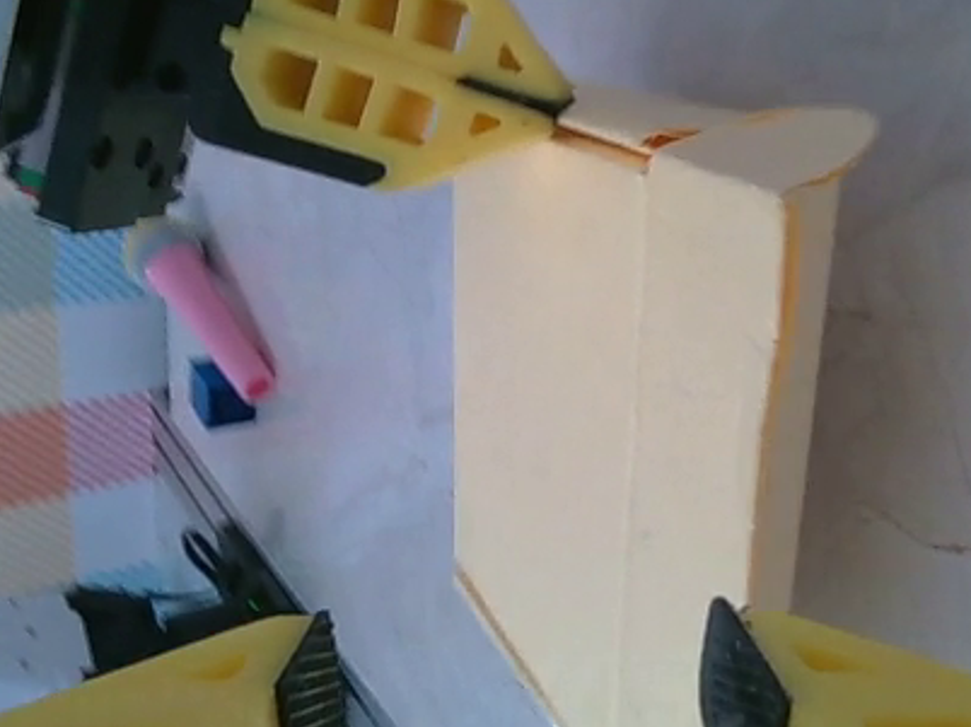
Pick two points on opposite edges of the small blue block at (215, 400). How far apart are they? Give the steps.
True span ≈ 4.4 cm
Endpoints: (191, 373), (236, 424)
Apparent span = sqrt((236 - 191)^2 + (424 - 373)^2) = 68 px
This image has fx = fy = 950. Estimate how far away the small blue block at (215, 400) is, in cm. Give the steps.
Depth = focal length * true span / apparent span = 950 * 4.4 / 68 = 61.5 cm
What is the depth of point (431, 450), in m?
0.405
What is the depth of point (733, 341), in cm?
14.4
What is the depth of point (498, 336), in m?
0.238
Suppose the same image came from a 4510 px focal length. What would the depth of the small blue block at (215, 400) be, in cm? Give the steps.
Depth = focal length * true span / apparent span = 4510 * 4.4 / 68 = 291.8 cm
